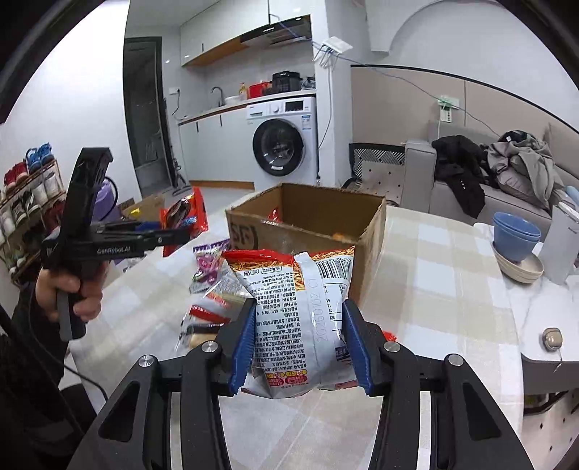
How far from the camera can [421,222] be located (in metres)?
0.483

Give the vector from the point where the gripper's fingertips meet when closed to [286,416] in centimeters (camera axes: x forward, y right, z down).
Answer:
(4.5, -1.4, 12.6)

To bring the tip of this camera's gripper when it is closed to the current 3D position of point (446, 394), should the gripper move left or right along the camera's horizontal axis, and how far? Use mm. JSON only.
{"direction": "right", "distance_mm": 47}

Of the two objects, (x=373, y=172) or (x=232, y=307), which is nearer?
(x=232, y=307)

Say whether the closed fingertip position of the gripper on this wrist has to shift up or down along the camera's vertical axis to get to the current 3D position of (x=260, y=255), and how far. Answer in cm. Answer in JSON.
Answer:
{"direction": "up", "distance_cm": 3.4}

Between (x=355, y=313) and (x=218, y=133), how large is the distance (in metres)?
2.502

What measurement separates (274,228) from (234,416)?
22.0 centimetres

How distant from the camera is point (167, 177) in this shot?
2.843 m

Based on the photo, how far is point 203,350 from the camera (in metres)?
0.071

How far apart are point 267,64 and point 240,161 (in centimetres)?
121.2

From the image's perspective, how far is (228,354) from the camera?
71 millimetres

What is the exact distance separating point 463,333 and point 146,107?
3809 millimetres

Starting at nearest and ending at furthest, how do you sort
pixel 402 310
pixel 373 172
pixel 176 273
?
pixel 402 310 < pixel 176 273 < pixel 373 172

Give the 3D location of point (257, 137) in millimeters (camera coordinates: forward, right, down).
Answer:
(1752, -371, -998)

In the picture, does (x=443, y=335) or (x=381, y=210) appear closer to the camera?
(x=443, y=335)

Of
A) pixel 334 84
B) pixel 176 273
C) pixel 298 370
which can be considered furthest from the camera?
pixel 334 84

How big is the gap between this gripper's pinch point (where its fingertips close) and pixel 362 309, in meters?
0.182

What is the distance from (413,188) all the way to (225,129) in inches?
73.35

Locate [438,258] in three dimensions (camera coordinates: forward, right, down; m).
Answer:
(0.364, 0.264, 0.015)

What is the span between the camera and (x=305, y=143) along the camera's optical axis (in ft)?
5.406

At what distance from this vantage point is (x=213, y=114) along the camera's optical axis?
1953 millimetres

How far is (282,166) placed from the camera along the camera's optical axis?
1.815m

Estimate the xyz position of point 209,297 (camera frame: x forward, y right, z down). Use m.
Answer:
(0.233, -0.103, 0.053)

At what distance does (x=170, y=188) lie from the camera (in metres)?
2.693

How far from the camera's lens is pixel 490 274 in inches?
12.22

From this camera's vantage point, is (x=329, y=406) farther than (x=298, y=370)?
Yes

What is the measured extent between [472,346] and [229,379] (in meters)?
0.301
